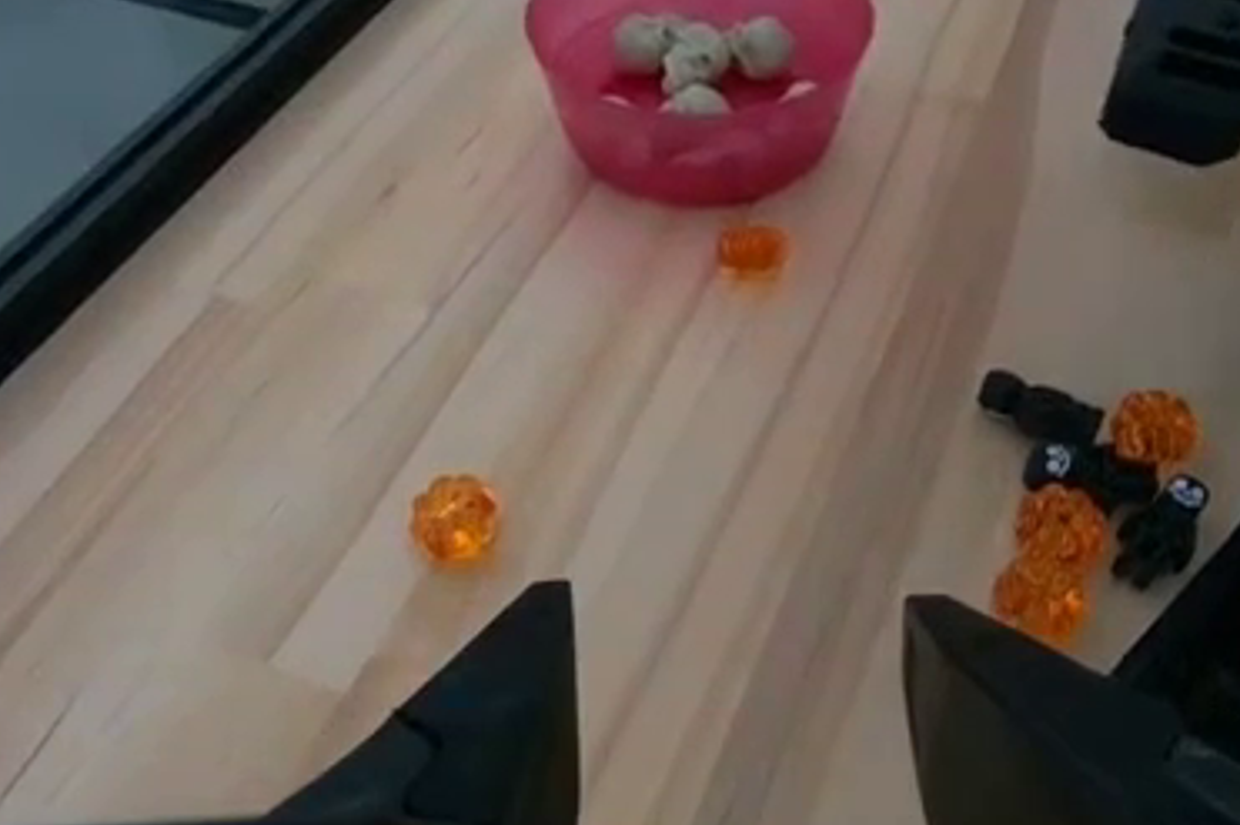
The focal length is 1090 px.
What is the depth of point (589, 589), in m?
0.285
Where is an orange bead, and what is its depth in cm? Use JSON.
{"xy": [452, 526], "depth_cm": 28.6}
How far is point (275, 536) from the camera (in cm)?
29.6
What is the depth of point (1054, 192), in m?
0.376
